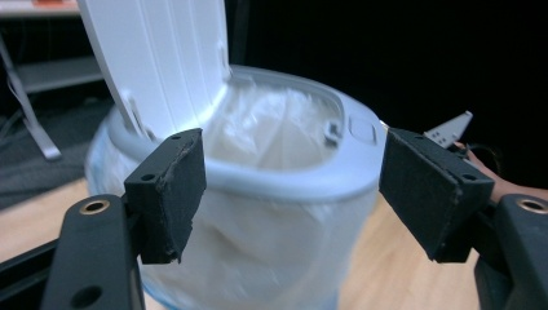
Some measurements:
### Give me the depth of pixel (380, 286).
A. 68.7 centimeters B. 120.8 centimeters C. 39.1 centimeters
C

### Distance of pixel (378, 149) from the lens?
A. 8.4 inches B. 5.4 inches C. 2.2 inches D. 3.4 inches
A

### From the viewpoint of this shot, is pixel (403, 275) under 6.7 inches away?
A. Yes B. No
B

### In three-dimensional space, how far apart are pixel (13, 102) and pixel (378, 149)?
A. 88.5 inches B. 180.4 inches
A

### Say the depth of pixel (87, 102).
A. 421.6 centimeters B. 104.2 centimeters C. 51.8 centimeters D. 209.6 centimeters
D

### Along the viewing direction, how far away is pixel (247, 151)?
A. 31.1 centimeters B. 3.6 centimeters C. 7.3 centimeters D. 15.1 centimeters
A

